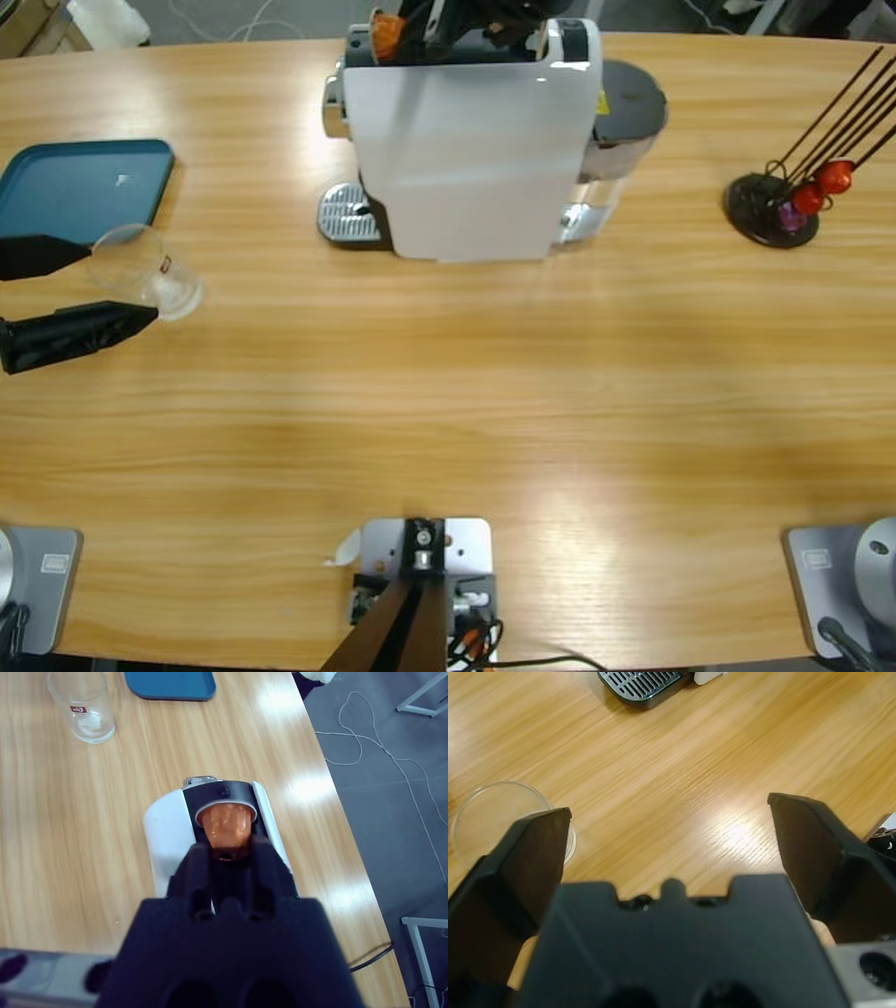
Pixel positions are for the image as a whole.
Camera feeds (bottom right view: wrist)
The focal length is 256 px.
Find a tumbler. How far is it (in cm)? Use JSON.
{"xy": [500, 820], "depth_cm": 27.2}
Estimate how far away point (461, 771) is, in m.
0.278
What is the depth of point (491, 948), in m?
0.074
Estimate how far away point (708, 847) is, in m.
0.289
